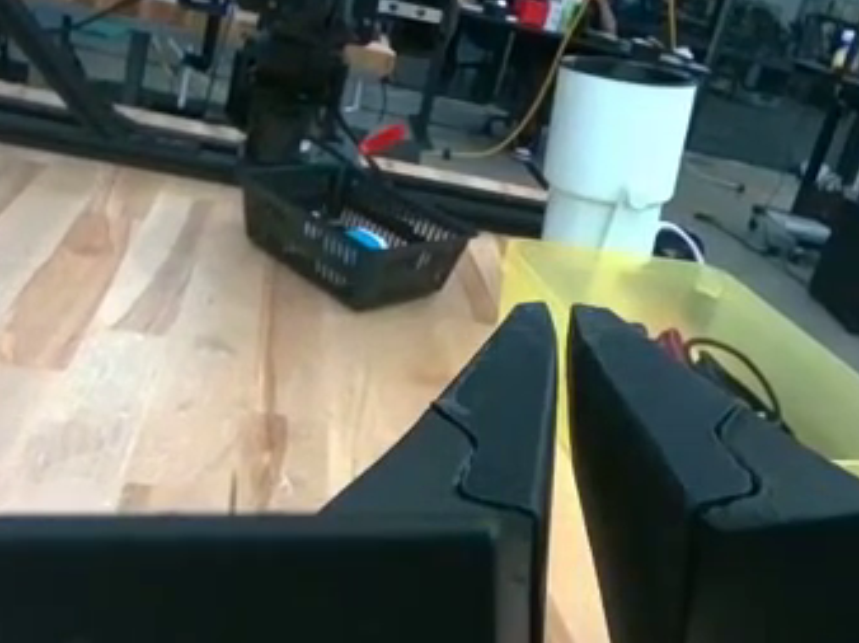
(1) The black basket at pixel (324, 257) doesn't move. Which way, right or left, does the white cylinder need to travel in the image to reach it?
Solution: Left
(2) is a 7 centimeters opening between the fingers wide enough for the white cylinder?
Solution: Nope
(3) The black basket at pixel (324, 257) is fixed in place; which horizontal direction should the yellow bin at pixel (852, 425) be shifted to reach it?
Solution: Left
